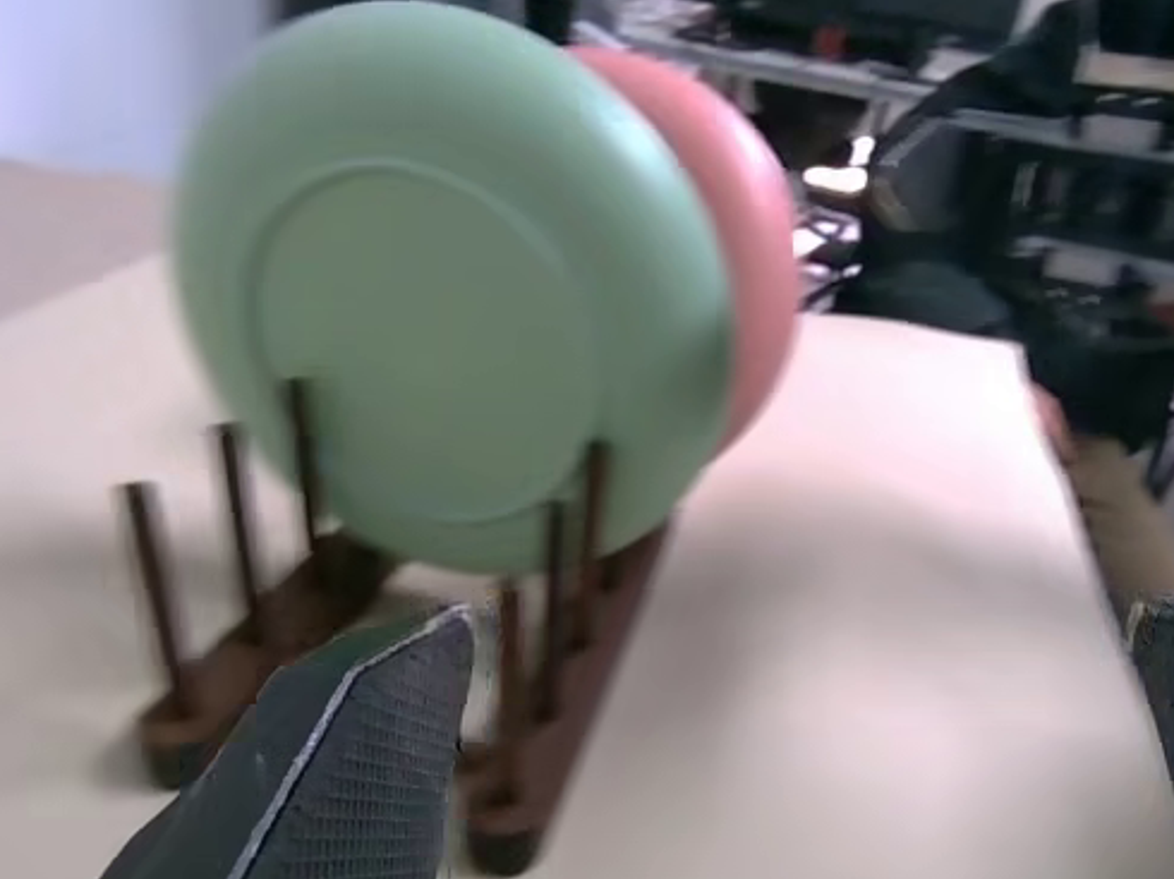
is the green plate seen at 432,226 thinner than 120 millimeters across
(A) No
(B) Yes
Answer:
(A)
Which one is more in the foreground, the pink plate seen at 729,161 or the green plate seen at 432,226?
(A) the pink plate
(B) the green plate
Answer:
(B)
